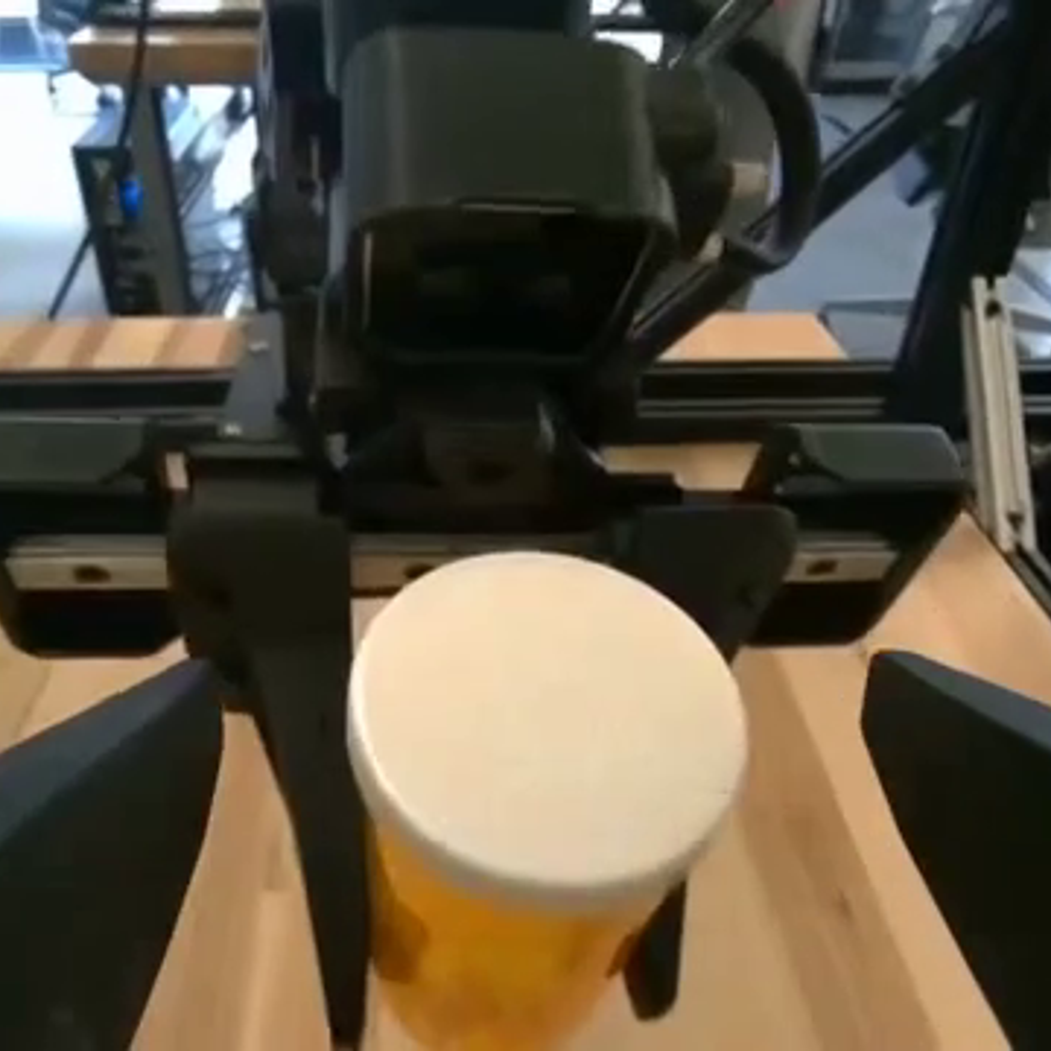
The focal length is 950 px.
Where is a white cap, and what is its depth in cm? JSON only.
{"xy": [547, 710], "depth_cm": 10.0}
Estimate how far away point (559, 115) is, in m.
0.14
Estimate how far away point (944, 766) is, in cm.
9.1
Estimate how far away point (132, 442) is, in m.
0.16
